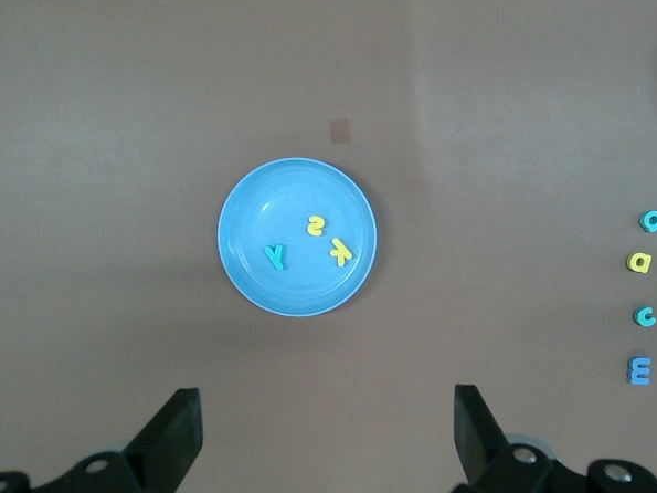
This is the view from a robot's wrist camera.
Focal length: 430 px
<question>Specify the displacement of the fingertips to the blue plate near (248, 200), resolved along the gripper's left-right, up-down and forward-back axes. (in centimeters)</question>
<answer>left: 12.6, up: 6.9 and forward: 38.1</answer>
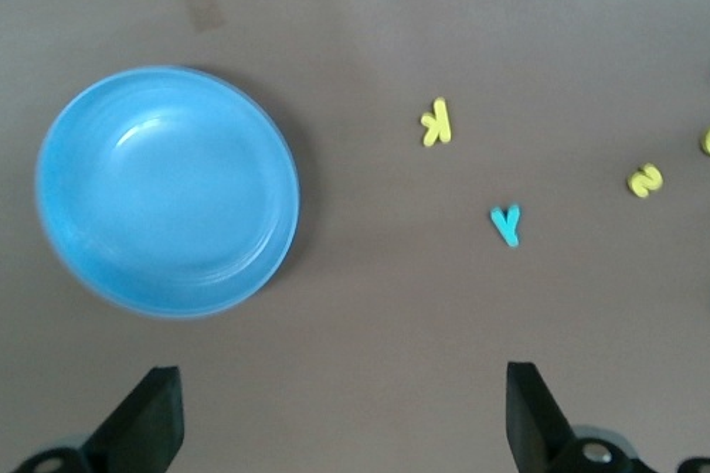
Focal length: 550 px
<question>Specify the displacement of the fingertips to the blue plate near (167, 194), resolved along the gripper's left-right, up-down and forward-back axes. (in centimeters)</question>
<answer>left: 16.0, up: 1.7 and forward: 27.5</answer>
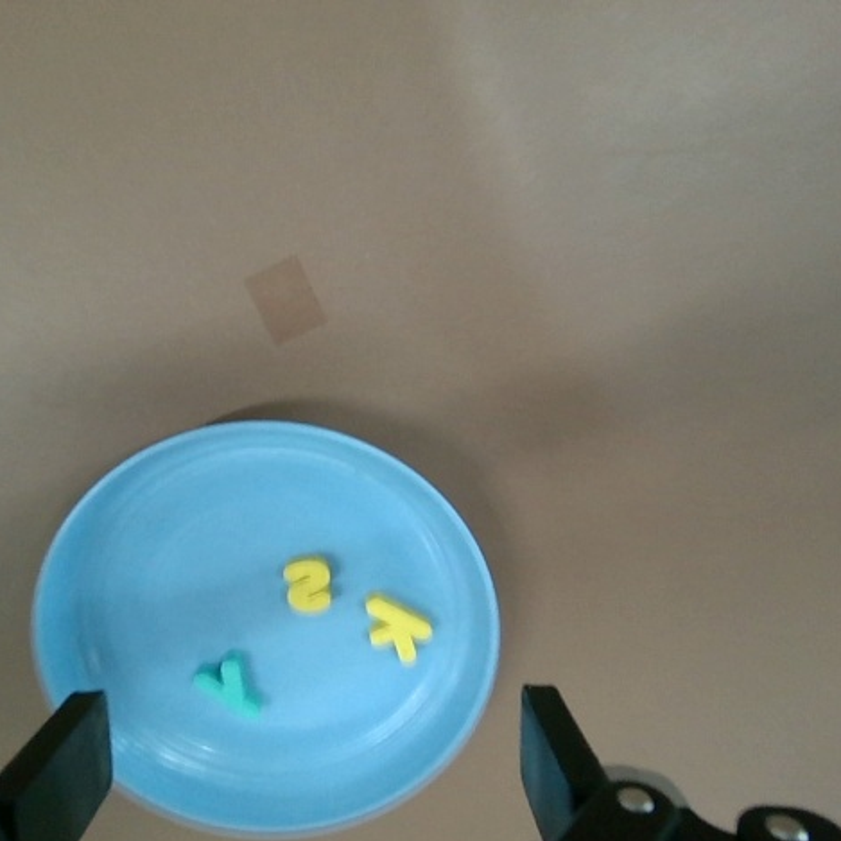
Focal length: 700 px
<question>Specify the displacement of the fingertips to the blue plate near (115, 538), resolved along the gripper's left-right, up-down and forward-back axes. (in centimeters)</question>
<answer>left: 9.5, up: 0.8 and forward: 13.3</answer>
